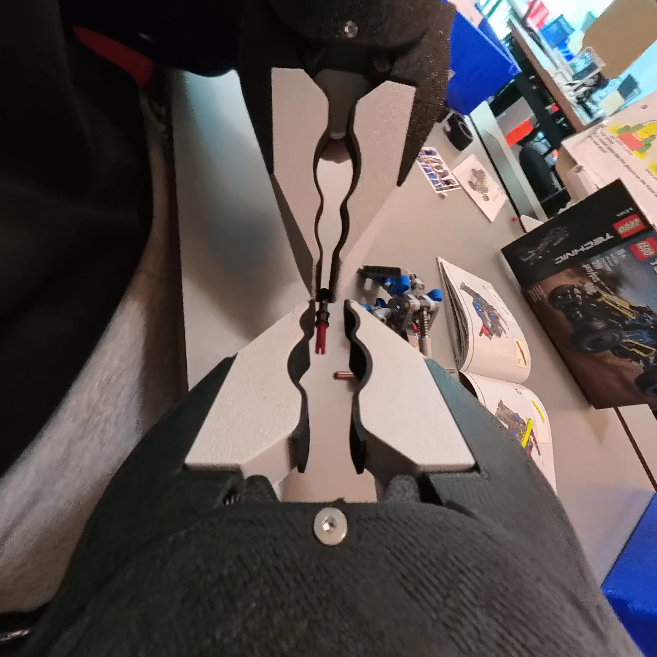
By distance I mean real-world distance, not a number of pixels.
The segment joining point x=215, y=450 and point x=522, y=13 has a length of 226.9 in.
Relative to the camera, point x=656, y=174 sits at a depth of 15.6 in.
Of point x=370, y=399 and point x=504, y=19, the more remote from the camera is point x=504, y=19.
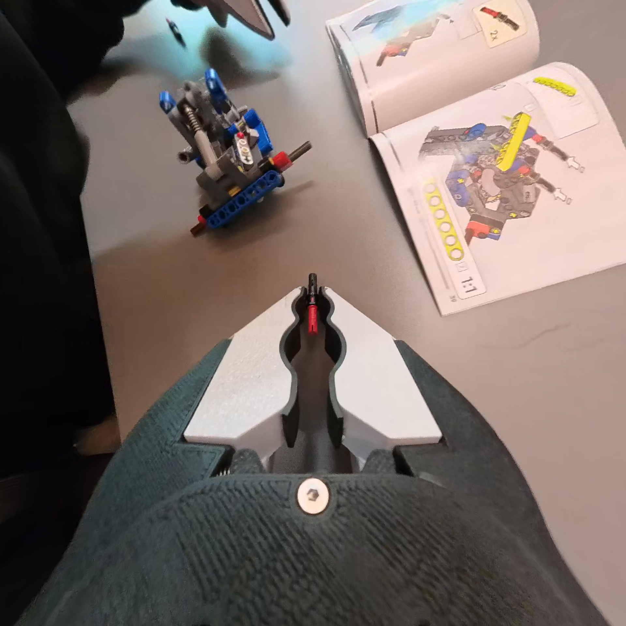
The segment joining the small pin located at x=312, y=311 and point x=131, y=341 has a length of 5.3 in.
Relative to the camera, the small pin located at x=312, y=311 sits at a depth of 5.5 in.
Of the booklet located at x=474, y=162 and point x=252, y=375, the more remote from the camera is the booklet located at x=474, y=162.
